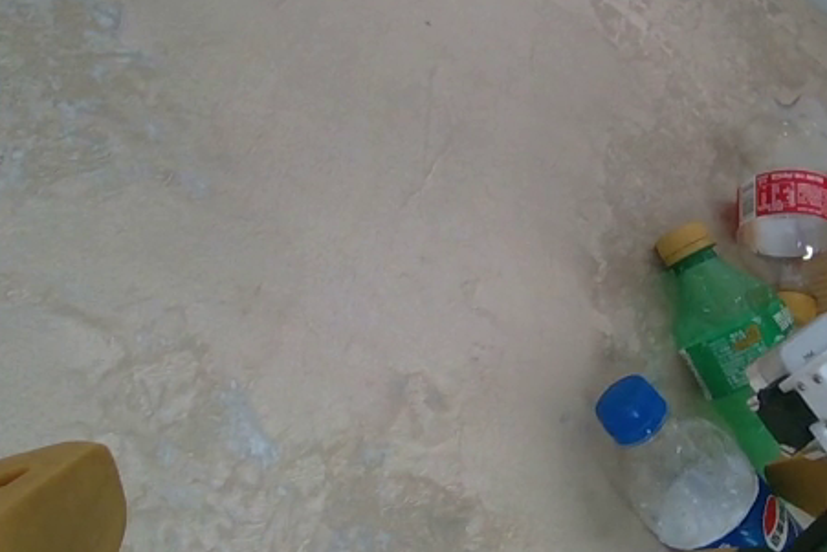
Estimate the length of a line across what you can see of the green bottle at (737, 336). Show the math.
Real size ≈ 6.2 cm
Edges: (689, 365), (787, 308)
Apparent size = √((787 - 689)² + (365 - 308)²) = 113 px
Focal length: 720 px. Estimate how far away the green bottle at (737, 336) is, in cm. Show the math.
Depth = focal length × real size / apparent size = 720 × 6.2 / 113 = 39.5 cm
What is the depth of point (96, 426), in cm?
24.4
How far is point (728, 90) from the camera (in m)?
0.528
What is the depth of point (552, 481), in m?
0.338
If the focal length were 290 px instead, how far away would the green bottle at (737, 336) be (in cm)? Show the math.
Depth = focal length × real size / apparent size = 290 × 6.2 / 113 = 15.9 cm
